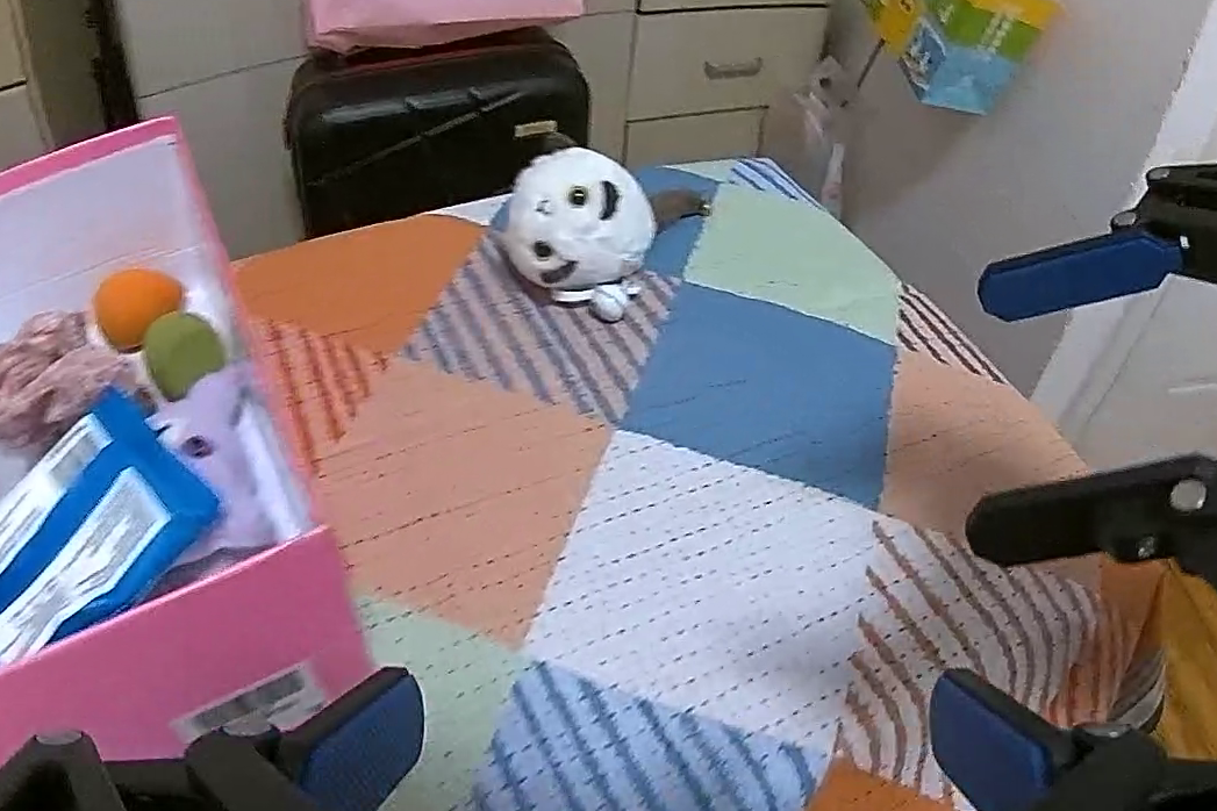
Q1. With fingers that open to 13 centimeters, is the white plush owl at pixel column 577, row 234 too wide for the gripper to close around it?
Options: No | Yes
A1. No

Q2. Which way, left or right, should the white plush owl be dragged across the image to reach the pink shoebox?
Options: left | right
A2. left

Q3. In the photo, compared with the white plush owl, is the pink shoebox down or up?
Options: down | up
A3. down

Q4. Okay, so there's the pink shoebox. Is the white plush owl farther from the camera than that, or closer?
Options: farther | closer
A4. farther

